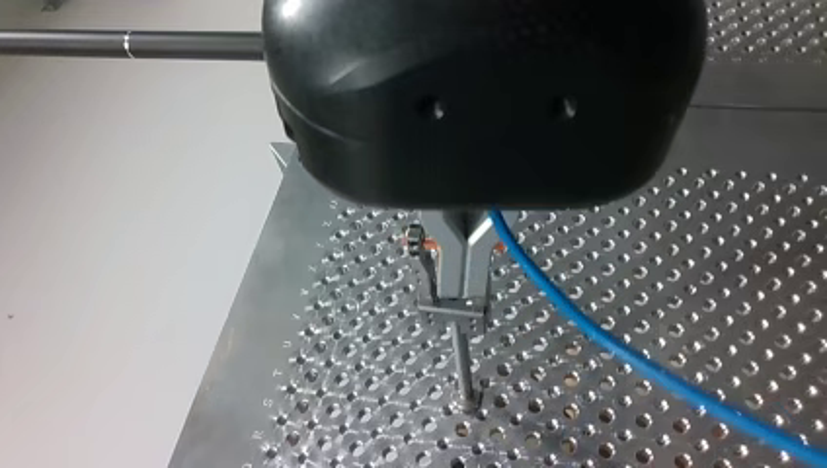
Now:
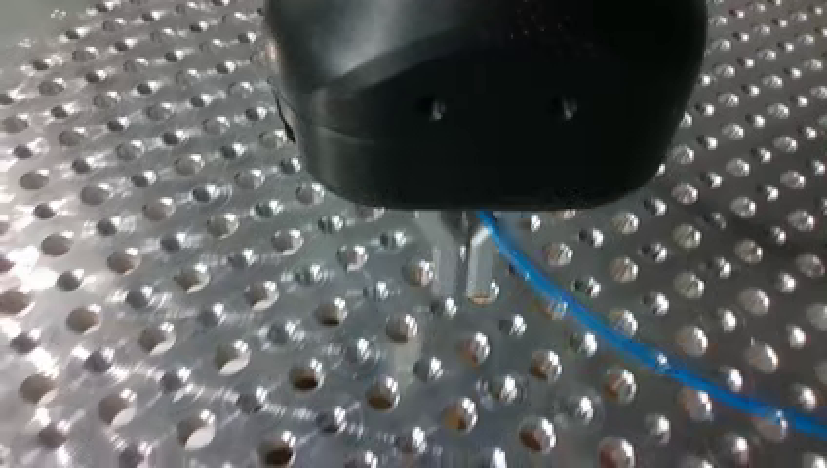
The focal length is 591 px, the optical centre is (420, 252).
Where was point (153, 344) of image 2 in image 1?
out of view
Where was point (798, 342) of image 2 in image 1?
out of view
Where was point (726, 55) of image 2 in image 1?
[715, 348]
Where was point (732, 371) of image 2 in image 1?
out of view
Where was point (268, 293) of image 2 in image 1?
out of view
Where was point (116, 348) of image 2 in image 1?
out of view
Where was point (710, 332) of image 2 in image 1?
out of view
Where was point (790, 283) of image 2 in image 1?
out of view
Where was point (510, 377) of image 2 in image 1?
out of view
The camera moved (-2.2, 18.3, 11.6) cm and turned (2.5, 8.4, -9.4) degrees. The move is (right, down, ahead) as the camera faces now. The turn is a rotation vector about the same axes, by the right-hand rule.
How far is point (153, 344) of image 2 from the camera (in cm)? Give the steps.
Match in image 1: out of view, so can't triangulate
Depth ≈ 15.6 cm
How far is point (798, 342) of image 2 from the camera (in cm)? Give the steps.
Match in image 1: out of view, so can't triangulate
Depth ≈ 17.4 cm
